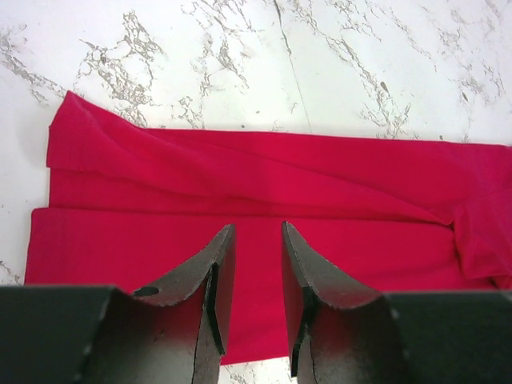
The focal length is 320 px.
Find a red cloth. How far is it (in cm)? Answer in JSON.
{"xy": [410, 215], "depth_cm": 33.0}
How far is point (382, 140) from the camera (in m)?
0.340
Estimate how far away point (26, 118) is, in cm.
24.6
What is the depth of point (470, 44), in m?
0.430
